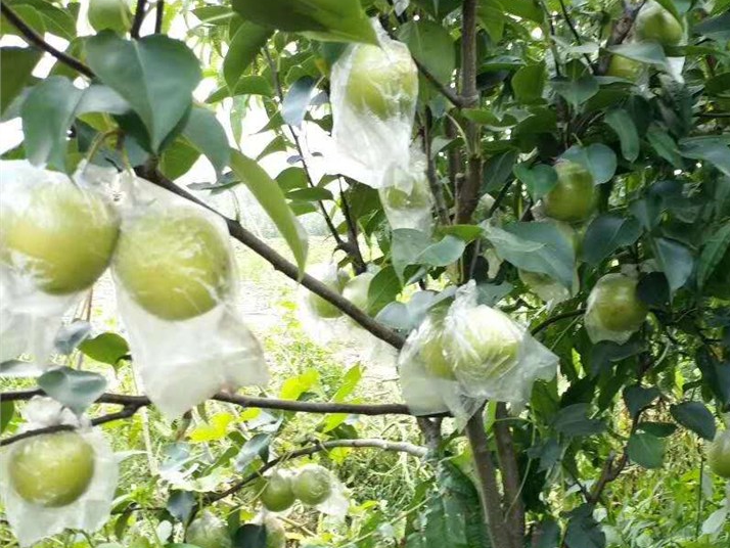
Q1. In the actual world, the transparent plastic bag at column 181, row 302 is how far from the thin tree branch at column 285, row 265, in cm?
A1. roughly 24.7cm

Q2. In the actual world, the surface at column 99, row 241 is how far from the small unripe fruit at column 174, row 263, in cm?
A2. roughly 4.8cm

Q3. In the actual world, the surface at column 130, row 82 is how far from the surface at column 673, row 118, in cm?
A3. roughly 66.5cm

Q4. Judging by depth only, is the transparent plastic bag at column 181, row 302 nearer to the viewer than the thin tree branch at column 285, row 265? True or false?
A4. true

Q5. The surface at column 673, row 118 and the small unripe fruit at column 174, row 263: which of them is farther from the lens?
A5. the surface at column 673, row 118

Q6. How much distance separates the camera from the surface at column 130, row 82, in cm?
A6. roughly 81.8cm

